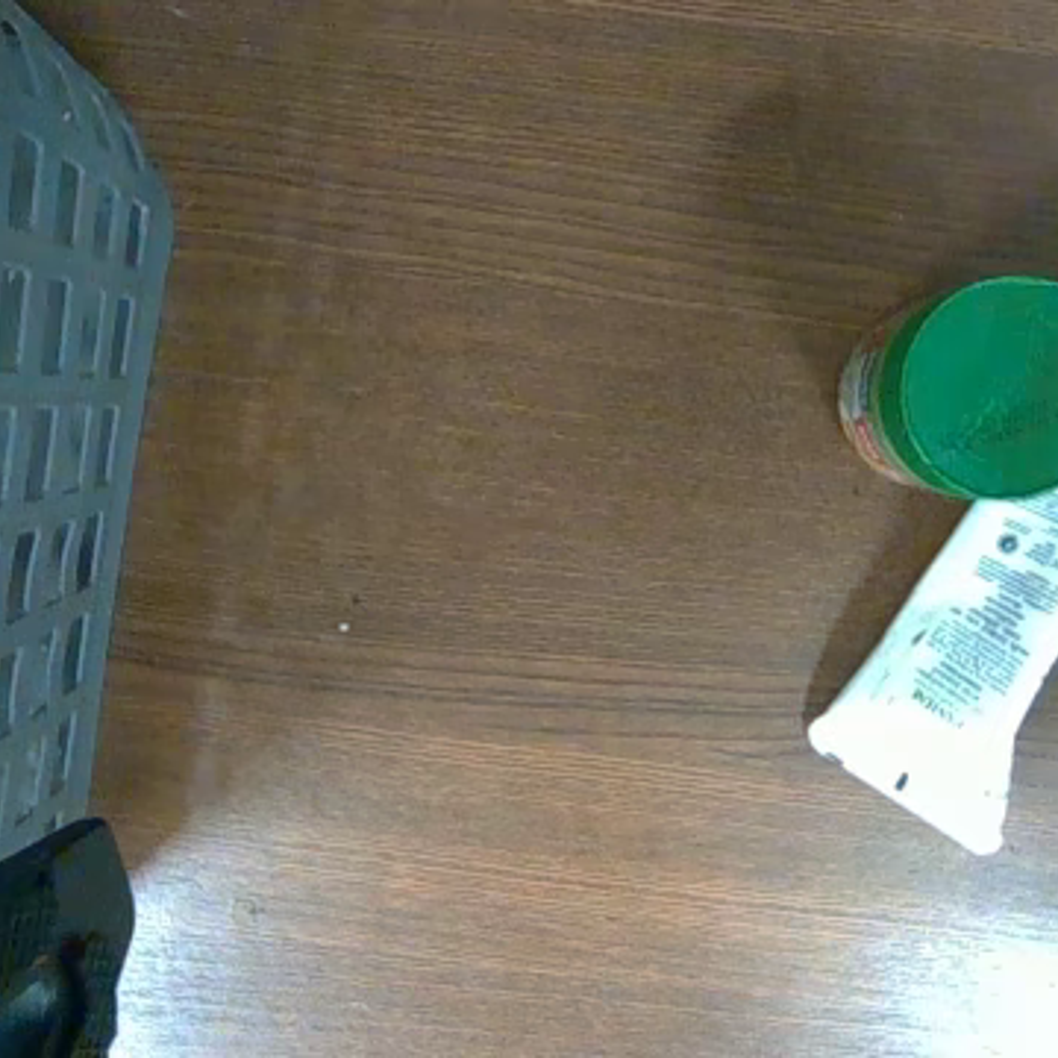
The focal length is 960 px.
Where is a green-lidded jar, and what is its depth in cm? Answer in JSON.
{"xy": [985, 377], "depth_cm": 27.6}
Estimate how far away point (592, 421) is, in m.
0.362
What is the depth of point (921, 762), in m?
0.340
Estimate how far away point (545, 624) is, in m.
0.371
